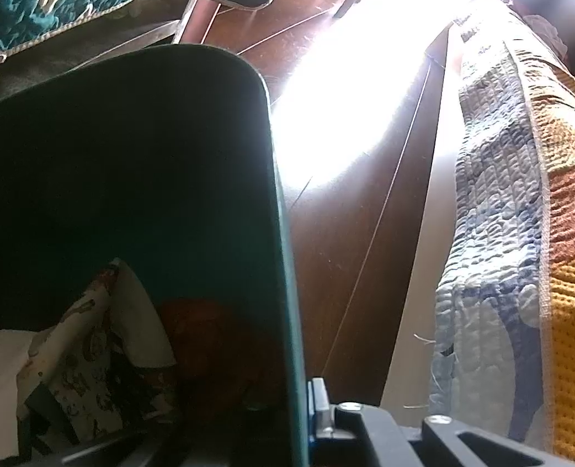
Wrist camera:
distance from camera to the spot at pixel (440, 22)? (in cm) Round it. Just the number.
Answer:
143
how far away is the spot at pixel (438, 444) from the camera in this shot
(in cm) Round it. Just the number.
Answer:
7
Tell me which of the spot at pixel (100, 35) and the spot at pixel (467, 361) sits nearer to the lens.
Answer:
spot at pixel (467, 361)
